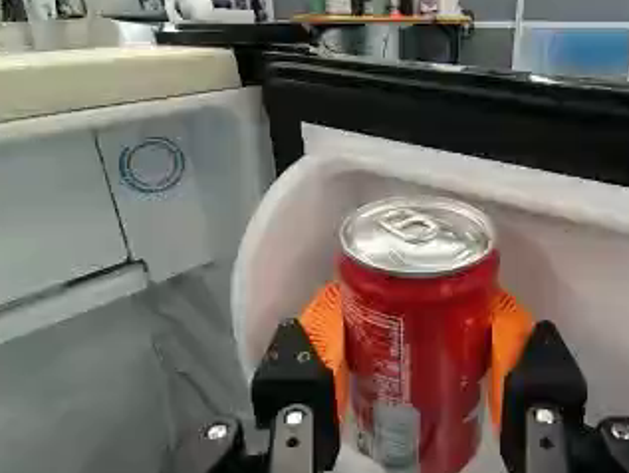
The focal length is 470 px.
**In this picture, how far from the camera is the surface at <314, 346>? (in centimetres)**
16.1 cm

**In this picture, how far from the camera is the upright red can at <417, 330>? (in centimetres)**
15.9 cm

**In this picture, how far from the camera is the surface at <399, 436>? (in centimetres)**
18.3 cm

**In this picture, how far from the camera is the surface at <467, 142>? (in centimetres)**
18.3 cm

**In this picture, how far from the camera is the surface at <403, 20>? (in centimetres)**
277.0 cm

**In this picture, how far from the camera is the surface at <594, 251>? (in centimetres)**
16.1 cm

